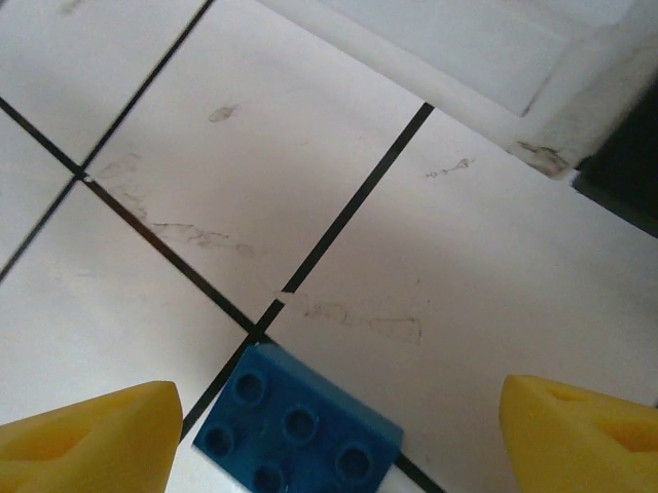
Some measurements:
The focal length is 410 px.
Relative to the camera, the spot at pixel 418,421 sits at a depth of 0.12 m.
Relative to the camera, the spot at pixel 109,77 sits at a depth of 0.17 m.
Relative to the camera, the spot at pixel 308,291 sits at a depth of 0.13 m.
Relative to the camera, the spot at pixel 587,349 sits at a depth of 0.11 m.
